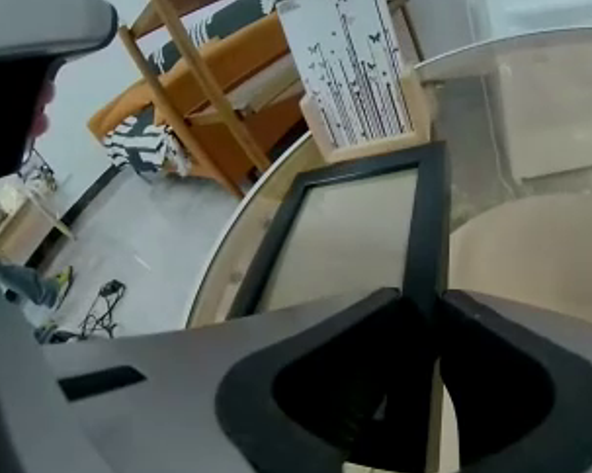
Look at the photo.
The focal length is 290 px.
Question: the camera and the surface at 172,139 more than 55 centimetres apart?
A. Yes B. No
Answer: A

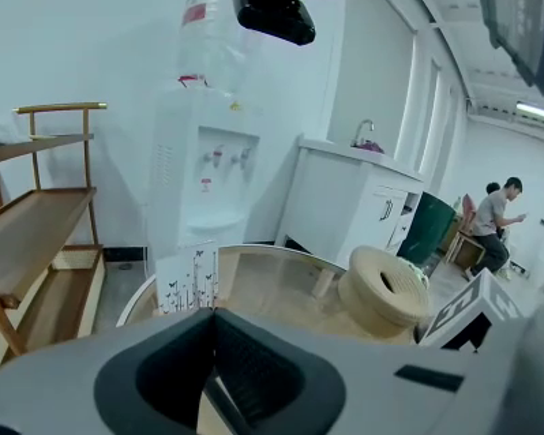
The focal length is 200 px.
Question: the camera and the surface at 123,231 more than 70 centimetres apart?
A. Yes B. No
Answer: A

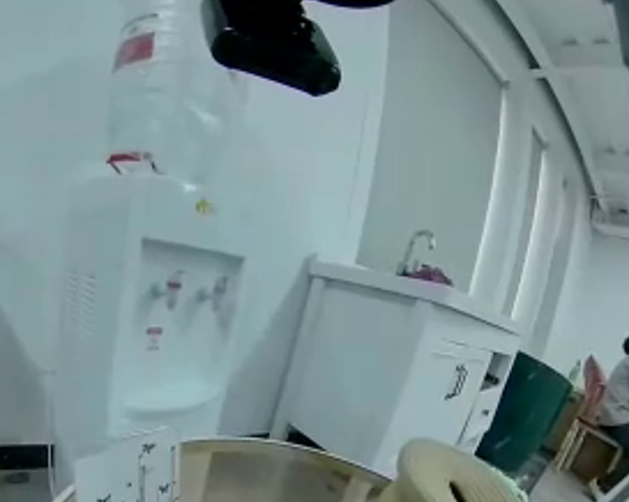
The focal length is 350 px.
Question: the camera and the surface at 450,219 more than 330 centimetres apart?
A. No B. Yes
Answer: A

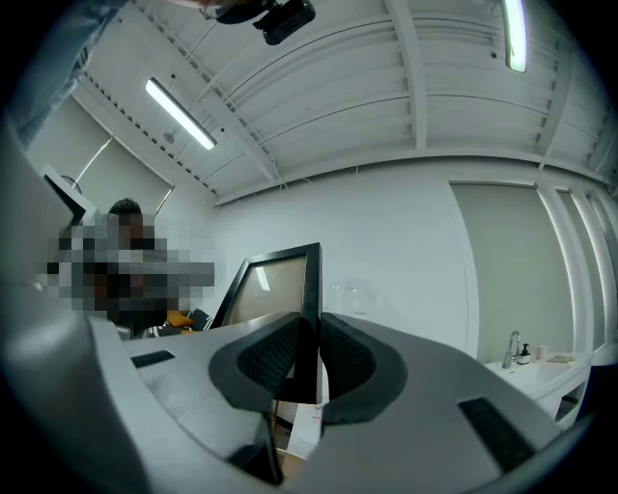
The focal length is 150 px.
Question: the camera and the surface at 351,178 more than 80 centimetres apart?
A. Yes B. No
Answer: A

